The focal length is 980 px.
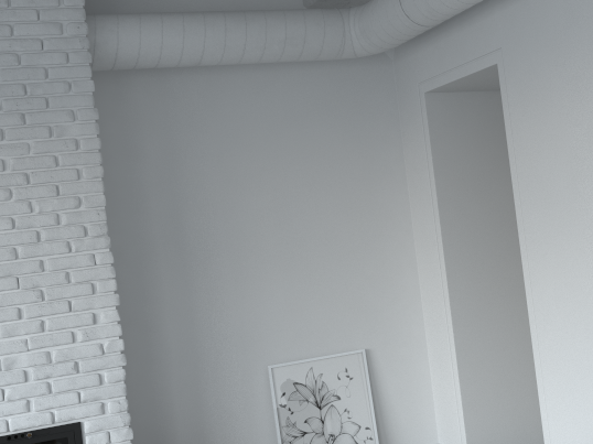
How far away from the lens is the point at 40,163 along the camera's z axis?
5.16 meters

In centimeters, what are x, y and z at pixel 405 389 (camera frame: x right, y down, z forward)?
(70, 108, 633)

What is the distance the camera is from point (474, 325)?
19.9ft

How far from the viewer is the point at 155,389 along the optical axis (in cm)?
587

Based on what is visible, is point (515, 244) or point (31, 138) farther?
point (515, 244)

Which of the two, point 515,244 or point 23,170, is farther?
point 515,244

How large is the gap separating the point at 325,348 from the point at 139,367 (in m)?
1.14

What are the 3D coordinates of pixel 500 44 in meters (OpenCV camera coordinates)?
(1.08, -0.94, 5.06)

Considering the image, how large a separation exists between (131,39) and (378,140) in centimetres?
177

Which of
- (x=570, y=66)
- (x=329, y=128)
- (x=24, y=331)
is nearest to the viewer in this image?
(x=570, y=66)

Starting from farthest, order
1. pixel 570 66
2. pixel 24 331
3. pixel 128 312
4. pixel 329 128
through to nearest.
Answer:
pixel 329 128, pixel 128 312, pixel 24 331, pixel 570 66

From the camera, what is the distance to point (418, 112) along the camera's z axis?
6132mm

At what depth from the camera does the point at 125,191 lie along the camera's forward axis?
5.87 meters

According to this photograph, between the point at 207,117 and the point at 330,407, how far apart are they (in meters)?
1.94

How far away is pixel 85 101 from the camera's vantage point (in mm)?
5240

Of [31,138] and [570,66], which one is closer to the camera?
[570,66]

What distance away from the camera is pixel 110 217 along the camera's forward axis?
5840 millimetres

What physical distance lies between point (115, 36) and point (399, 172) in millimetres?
2044

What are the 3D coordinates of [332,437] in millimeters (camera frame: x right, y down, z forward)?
(226, 1334, 6102)

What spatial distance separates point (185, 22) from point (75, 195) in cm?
116

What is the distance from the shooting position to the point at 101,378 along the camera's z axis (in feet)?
17.1

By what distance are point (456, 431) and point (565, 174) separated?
217cm

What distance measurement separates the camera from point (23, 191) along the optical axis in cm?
513
